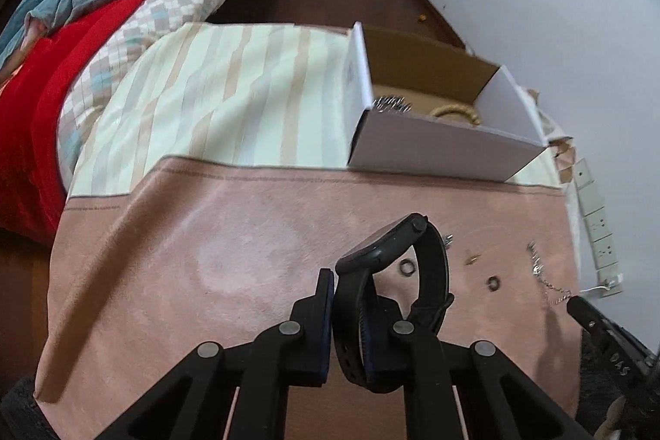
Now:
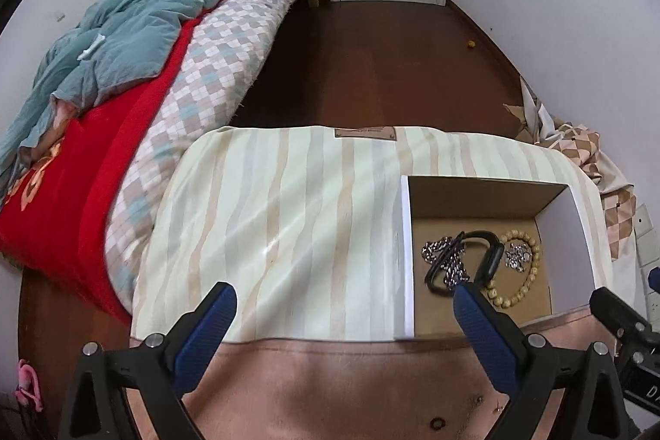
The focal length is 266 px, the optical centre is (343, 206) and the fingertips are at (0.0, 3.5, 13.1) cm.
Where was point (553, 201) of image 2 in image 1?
[489, 82]
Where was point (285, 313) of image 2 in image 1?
[236, 136]
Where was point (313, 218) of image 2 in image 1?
[271, 68]
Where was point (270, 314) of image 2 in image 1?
[220, 134]
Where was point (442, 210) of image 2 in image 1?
[391, 77]
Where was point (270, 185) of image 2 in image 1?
[233, 53]
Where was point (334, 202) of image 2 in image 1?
[291, 59]
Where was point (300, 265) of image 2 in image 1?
[256, 94]
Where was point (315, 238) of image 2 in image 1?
[272, 77]
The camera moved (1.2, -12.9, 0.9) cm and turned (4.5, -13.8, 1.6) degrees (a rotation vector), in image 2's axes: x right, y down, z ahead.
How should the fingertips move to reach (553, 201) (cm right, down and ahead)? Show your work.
Same point in image 1: (489, 82)
Lens distortion: too large to triangulate
Estimated depth ≈ 21.1 cm
Right of the camera ≈ 21.6 cm
Down from the camera ≈ -0.5 cm
Offset = (right, down, depth) - fingertips = (21.6, -0.5, 21.1) - (0.0, 3.5, 13.1) = (21.6, -4.0, 8.0) cm
Between the fingers? no
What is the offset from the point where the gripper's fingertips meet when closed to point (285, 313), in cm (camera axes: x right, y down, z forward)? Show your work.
Same point in image 1: (236, 136)
Lens distortion: too large to triangulate
Estimated depth ≈ 20.8 cm
Right of the camera ≈ -4.9 cm
Down from the camera ≈ 9.0 cm
Offset = (right, down, depth) - fingertips = (-4.9, 9.0, 20.8) - (0.0, 3.5, 13.1) = (-4.9, 5.5, 7.7) cm
Between the fingers? no
